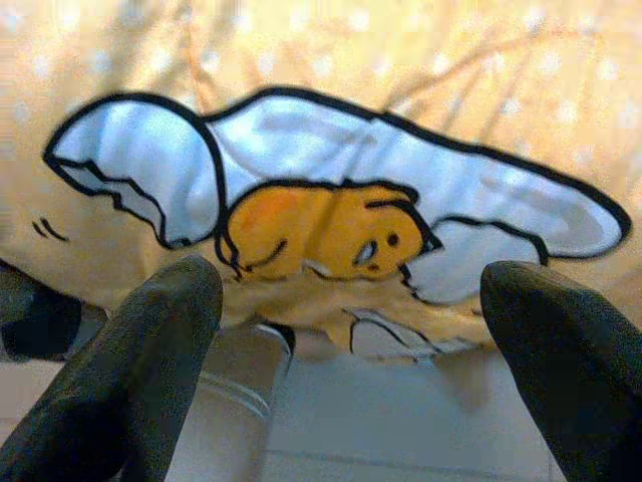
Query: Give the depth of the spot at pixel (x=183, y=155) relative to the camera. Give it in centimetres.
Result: 20.8 centimetres
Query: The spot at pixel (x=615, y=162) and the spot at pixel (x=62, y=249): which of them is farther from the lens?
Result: the spot at pixel (x=62, y=249)
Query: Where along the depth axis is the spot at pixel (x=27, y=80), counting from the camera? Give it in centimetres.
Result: 18.5 centimetres
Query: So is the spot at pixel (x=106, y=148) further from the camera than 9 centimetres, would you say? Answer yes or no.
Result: yes
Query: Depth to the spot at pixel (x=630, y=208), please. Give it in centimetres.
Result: 20.6 centimetres
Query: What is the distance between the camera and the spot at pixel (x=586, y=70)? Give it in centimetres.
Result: 18.9 centimetres
